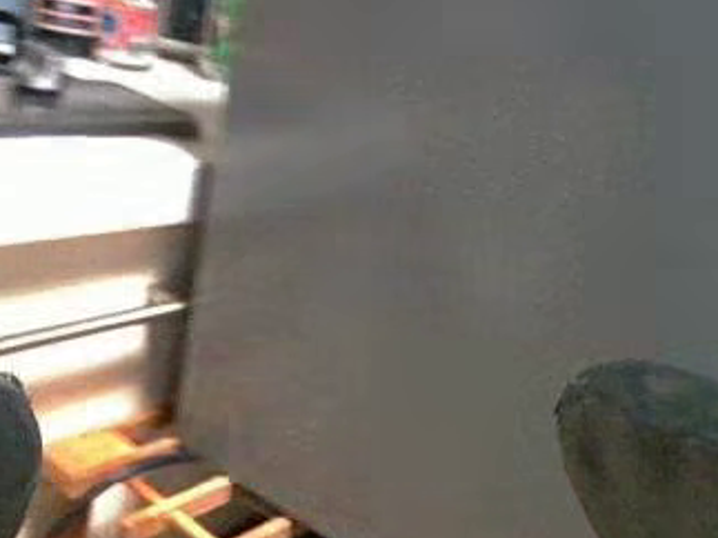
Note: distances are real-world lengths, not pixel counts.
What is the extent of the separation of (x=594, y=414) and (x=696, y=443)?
1.6cm

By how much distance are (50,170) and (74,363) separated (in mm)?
107

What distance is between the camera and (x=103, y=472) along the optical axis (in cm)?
47.1

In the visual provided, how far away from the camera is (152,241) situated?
48.2 centimetres

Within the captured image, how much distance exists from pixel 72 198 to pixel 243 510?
0.663 ft

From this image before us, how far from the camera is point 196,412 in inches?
20.02

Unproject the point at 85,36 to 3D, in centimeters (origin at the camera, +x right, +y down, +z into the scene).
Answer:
(-24.3, -20.7, 80.1)

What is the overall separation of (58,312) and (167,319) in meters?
0.070

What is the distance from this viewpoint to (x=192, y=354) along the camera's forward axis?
0.503 meters

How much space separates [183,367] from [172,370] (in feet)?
0.036

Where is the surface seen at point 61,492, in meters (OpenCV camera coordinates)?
(-0.156, 0.118, 0.462)

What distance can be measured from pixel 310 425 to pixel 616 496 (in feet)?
1.224

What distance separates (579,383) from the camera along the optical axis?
103 mm

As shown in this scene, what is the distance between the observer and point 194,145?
1.603 ft

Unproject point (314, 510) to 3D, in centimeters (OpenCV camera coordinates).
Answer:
(-2.2, 12.5, 46.7)

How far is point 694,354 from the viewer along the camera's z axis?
349mm

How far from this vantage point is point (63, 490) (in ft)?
1.507

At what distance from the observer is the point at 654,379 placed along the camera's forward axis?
0.094 metres
